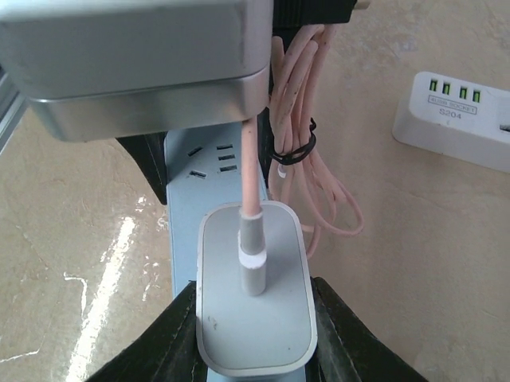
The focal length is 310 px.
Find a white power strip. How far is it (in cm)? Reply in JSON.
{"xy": [452, 117], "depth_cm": 22.1}
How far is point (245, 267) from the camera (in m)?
0.075
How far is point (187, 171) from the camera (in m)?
0.146
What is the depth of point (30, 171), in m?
0.243
